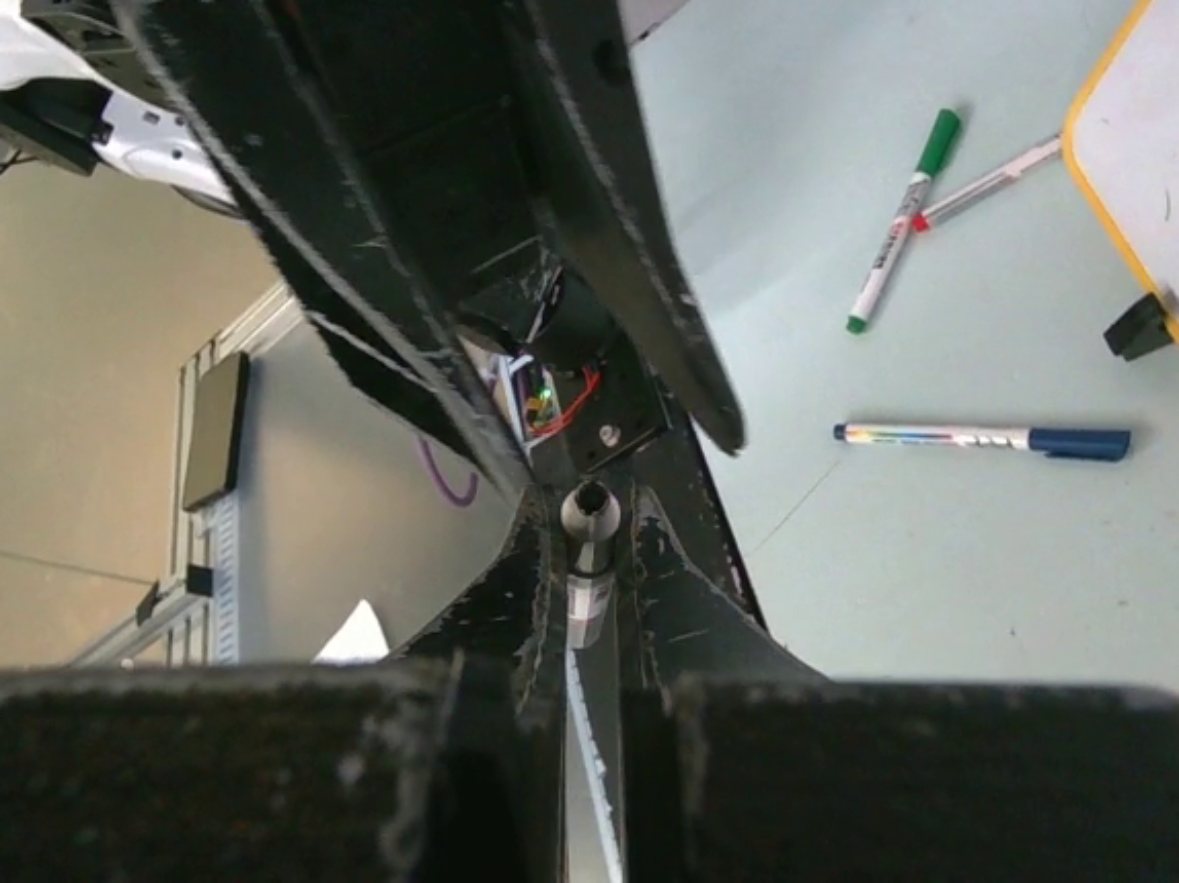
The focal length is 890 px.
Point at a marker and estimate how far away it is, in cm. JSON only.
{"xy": [937, 148], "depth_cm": 50.2}
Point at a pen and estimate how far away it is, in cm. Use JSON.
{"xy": [1009, 173], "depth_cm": 47.1}
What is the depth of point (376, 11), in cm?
16.7
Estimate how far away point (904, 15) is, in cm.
56.0
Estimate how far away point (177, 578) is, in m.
0.84
